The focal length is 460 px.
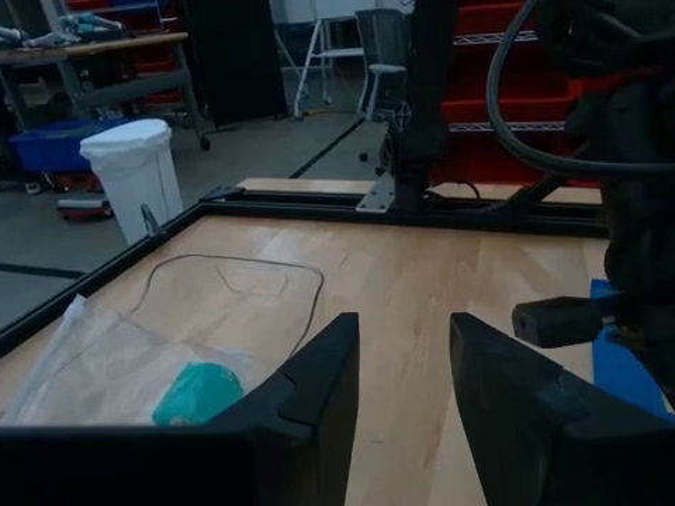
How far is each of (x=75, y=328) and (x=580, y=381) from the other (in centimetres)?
38.3

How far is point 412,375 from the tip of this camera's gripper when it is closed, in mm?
328

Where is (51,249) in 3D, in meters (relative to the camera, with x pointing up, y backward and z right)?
(0.020, -2.851, -1.729)

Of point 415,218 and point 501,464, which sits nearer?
point 501,464

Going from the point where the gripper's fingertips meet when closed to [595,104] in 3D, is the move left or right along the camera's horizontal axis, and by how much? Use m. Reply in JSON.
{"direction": "right", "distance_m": 0.132}

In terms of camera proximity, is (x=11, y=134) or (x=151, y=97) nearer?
(x=11, y=134)

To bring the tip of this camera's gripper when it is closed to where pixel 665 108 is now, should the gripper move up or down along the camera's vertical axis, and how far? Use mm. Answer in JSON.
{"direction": "up", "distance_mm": 91}

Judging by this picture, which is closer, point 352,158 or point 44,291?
point 44,291

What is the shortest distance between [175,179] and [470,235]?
7.588 ft

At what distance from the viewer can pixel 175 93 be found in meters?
4.42

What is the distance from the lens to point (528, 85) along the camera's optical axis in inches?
76.75

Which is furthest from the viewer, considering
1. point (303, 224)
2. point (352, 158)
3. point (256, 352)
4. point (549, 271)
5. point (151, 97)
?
point (151, 97)

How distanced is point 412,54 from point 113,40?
12.785ft

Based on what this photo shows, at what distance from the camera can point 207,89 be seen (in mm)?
4675

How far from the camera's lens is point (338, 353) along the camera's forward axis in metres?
0.08

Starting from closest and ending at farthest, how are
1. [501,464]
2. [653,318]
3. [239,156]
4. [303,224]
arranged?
[501,464], [653,318], [303,224], [239,156]

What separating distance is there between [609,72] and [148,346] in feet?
1.24

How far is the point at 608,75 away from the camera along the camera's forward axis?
23.6 cm

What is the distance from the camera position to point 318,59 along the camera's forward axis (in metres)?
5.36

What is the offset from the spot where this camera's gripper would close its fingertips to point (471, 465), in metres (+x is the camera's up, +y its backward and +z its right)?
(-0.138, -0.221, 0.083)

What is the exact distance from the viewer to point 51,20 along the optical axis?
12.376 feet

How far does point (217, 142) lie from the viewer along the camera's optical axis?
4.44m

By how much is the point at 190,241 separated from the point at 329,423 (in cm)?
70.4

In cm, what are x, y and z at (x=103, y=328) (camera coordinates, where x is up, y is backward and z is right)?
(-6.2, -38.2, -19.1)

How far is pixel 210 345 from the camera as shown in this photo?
1.627 feet

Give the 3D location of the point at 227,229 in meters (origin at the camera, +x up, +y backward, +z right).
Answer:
(0.037, -0.753, -0.178)

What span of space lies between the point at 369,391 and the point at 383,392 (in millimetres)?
13
